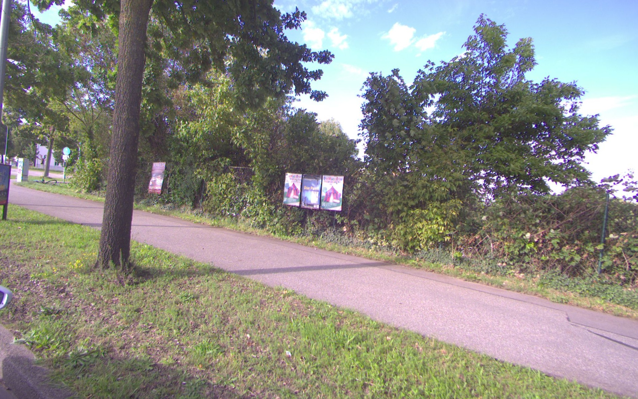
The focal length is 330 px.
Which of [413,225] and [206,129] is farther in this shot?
[206,129]

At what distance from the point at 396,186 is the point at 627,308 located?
4.47 metres

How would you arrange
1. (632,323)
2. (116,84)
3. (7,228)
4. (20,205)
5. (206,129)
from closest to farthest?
(116,84), (632,323), (7,228), (206,129), (20,205)

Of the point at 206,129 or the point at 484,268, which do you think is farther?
the point at 206,129

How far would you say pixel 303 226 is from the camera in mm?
9065

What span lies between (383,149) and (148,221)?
713cm

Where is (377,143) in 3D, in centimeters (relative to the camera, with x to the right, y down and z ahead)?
(138, -151, 795)

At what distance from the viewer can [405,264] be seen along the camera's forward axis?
6999 millimetres

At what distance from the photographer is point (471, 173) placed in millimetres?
8054

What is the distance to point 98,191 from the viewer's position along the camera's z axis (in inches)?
591

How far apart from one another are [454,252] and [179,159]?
9.87 meters

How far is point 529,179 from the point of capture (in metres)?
7.98

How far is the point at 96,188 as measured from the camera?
1525 cm

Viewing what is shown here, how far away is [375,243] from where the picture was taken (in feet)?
25.9

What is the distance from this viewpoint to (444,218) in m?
7.11

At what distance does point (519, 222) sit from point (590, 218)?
117cm

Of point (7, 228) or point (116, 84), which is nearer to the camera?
point (116, 84)

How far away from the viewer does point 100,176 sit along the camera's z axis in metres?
15.0

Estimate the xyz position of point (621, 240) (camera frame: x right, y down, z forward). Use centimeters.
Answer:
(526, 54, 573)

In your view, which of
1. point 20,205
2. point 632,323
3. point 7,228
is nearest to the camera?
point 632,323

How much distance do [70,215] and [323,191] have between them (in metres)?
7.29

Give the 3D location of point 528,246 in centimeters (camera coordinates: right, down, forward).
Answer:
(393, 70, 618)

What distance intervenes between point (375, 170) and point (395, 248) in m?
2.22
